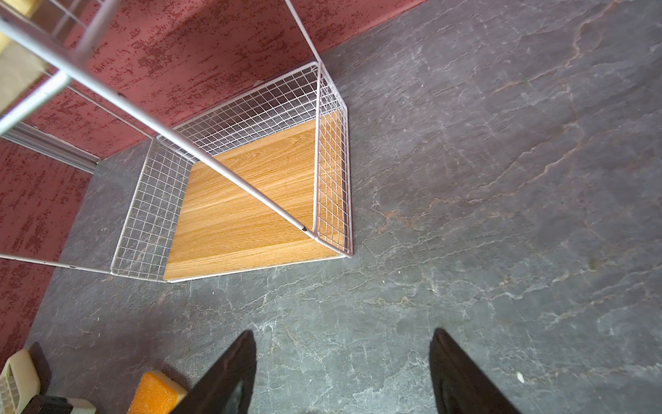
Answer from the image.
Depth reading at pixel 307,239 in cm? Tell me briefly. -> 29.4 cm.
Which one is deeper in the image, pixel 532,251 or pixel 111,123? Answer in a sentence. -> Pixel 111,123 lies farther out.
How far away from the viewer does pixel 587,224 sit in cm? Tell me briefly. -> Looks like 19.9 cm.
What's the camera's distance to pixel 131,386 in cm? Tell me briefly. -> 36.2 cm from the camera.
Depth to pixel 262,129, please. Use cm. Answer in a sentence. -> It's about 38.9 cm away.
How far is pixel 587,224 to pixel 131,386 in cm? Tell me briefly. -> Just about 55.0 cm.
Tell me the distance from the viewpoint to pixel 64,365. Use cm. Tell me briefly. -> Looks like 44.6 cm.
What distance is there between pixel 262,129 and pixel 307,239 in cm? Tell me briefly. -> Around 18.9 cm, point to point.
